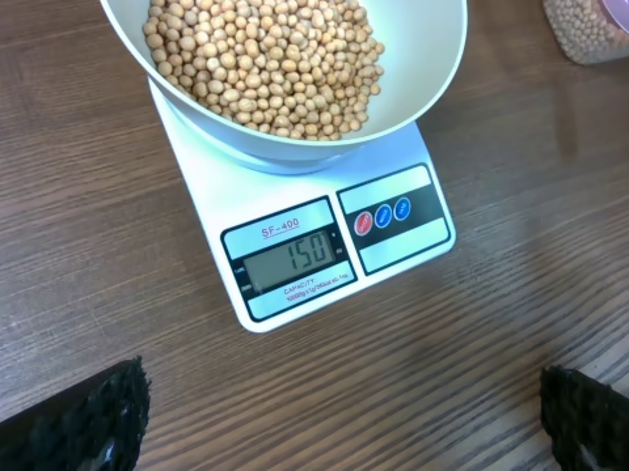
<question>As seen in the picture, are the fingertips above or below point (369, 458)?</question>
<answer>The fingertips appear above point (369, 458) in the picture.</answer>
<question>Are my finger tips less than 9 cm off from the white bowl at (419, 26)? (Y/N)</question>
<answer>N</answer>
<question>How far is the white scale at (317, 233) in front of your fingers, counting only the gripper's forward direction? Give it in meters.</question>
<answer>I'd say 0.160 m.</answer>
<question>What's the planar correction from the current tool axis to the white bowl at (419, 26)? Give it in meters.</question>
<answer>It's 0.037 m right and 0.074 m up in the gripper's frame.</answer>
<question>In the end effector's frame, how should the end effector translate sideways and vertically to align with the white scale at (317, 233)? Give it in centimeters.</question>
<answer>Move 2.2 cm left and 3.9 cm down.</answer>
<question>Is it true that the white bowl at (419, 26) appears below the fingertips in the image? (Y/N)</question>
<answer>N.</answer>
